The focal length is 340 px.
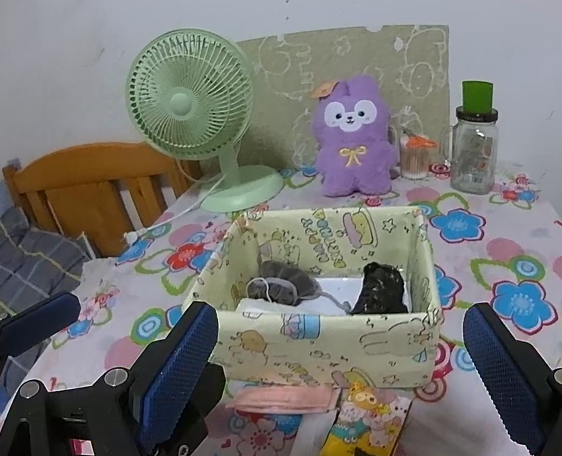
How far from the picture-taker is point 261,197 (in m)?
0.612

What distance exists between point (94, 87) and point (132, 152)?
219 millimetres

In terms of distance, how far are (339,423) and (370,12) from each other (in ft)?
2.034

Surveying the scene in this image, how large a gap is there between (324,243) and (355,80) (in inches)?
14.31

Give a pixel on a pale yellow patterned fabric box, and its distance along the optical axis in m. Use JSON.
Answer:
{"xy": [319, 352], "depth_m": 0.237}

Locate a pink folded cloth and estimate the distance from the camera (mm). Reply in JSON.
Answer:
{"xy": [282, 398], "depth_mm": 252}

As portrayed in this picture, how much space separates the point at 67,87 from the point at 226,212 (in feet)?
2.165

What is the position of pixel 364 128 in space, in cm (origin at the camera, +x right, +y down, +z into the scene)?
(13.5, -16.6, 53.3)

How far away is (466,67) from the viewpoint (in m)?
0.509

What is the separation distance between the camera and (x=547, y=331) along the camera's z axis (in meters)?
0.250

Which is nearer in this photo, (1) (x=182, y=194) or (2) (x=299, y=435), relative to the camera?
(2) (x=299, y=435)

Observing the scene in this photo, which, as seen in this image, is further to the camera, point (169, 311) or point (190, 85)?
point (190, 85)

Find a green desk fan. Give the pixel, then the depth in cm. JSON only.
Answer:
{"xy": [199, 111], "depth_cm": 47.2}

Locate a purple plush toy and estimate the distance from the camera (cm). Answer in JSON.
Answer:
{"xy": [354, 137], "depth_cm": 53.5}

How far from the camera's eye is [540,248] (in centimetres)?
35.0

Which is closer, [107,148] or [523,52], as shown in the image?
[523,52]

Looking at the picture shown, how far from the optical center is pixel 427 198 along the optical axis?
51.3cm

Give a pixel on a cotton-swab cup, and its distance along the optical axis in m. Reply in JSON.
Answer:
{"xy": [413, 156], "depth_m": 0.557}

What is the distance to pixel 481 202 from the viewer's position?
0.473 meters

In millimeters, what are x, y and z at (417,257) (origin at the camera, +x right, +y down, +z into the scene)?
(118, 26, 279)

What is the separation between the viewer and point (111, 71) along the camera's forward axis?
0.712 metres

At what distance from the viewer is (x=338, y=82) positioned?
1.887 ft

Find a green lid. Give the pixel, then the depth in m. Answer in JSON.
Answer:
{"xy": [477, 97], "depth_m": 0.426}
